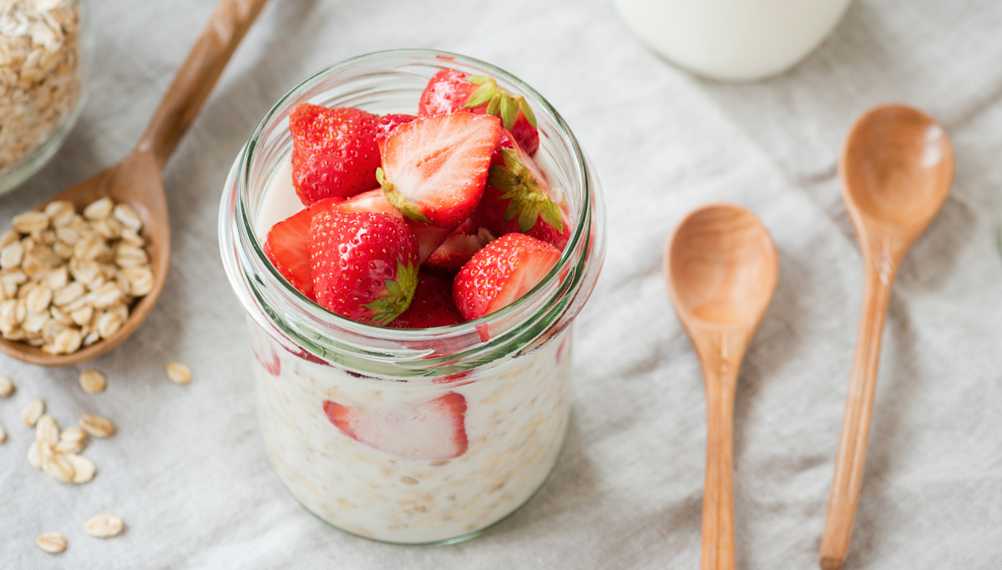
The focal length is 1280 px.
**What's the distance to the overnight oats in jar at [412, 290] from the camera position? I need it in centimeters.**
About 26.0 centimeters

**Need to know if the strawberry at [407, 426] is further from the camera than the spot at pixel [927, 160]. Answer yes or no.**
No

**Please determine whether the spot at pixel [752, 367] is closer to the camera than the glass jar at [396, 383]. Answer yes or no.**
No

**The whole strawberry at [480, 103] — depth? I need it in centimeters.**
About 27.6 centimeters

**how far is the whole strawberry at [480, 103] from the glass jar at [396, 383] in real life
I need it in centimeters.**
About 6.3 centimeters

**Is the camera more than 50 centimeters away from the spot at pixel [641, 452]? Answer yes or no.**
No

